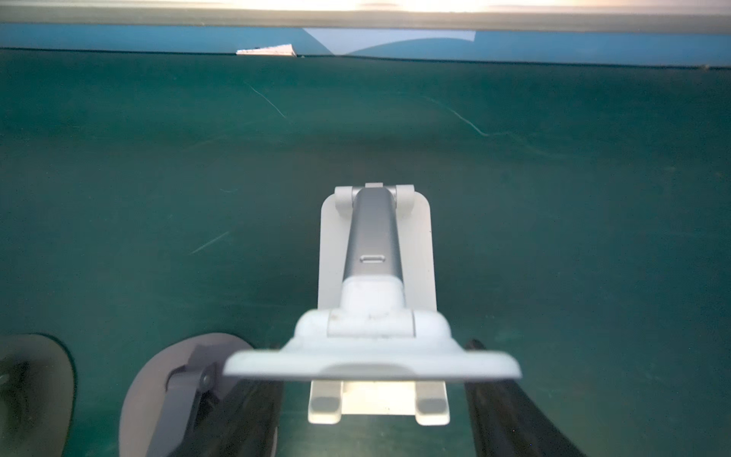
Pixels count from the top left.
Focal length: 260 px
Operator: Estimate the distance from the camera to the white stand seen at <376, 253>. In inches, please.
Robot: 3.7 inches
Operator: For the log: distance between the white stand seen at <376, 253> and the spot at pixel <344, 79>? In inches, please.
Robot: 5.6 inches
Operator: From the camera, how far is the spot at pixel <240, 56>? In inches, please.
Robot: 7.8 inches
